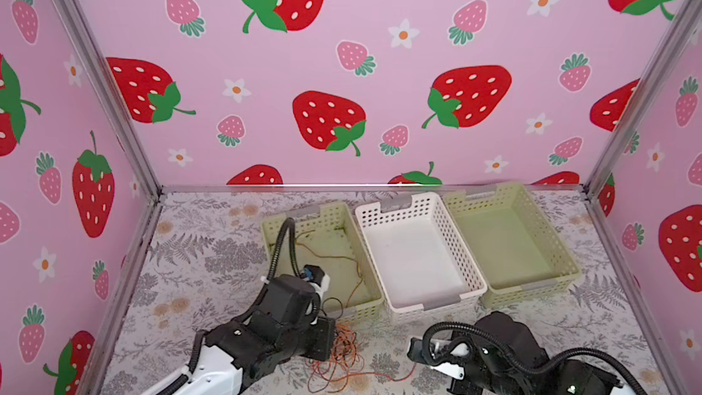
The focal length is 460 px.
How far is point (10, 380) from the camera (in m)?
0.73
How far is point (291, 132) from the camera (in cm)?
113.7
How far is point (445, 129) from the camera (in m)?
1.13
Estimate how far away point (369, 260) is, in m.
0.99
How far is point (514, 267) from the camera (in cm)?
106.9
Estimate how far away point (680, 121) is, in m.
0.95
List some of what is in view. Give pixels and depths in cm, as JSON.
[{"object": "white perforated basket", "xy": [414, 251], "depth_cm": 109.0}]
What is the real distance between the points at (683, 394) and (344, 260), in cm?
75.6
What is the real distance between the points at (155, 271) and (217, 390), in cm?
62.3
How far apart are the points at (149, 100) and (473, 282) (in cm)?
84.1
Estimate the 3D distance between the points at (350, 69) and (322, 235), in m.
0.39
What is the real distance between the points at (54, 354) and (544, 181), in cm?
121.8
